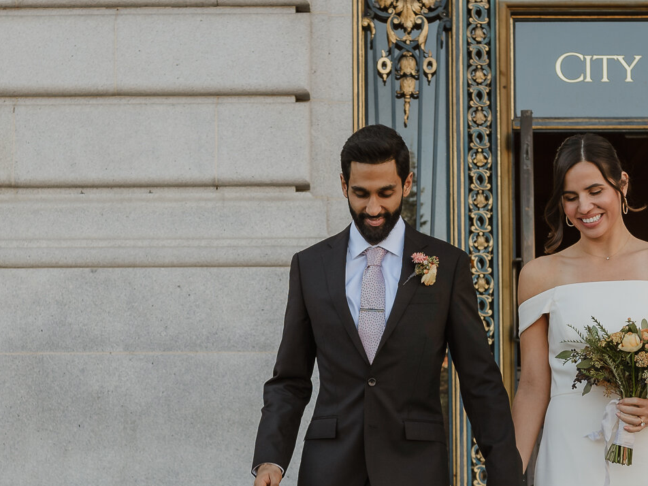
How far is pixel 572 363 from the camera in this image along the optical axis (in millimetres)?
4921

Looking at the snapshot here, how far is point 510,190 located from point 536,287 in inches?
200

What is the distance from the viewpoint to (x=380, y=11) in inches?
399

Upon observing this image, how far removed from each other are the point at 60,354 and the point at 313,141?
2.15 meters

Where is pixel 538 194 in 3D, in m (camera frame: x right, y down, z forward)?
(1.49, -0.33, 10.26)

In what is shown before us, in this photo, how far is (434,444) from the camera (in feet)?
15.2

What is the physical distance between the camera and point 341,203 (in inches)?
359

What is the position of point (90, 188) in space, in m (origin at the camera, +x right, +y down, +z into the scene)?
(-1.45, -0.34, 8.89)

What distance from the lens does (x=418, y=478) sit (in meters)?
4.58

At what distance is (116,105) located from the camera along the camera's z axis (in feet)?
29.4

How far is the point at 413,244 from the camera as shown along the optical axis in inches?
189

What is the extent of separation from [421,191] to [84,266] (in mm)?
2615

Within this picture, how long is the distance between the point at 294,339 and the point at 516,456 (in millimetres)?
828

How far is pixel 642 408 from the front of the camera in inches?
184

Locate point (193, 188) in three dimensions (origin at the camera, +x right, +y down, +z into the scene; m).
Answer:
(-0.81, -0.34, 8.92)

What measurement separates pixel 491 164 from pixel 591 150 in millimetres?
5255

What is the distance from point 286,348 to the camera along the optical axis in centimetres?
488
